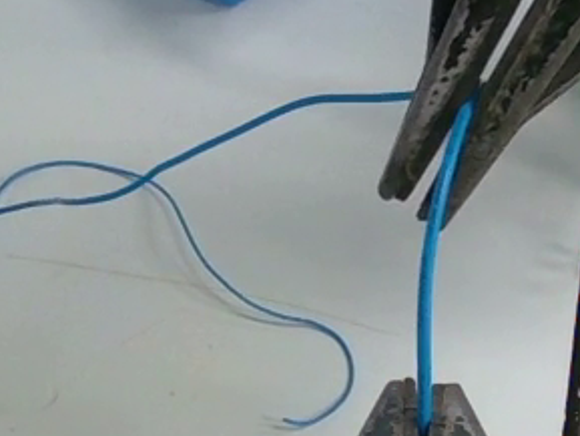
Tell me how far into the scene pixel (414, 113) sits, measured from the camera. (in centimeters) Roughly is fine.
about 13 centimeters
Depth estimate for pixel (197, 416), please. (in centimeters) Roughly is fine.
about 41 centimeters
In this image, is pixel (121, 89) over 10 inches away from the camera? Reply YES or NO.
YES
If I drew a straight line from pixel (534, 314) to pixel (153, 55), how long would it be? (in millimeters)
about 242 millimeters
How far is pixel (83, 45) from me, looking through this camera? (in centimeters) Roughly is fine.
about 48 centimeters
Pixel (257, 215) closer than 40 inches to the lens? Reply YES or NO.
YES
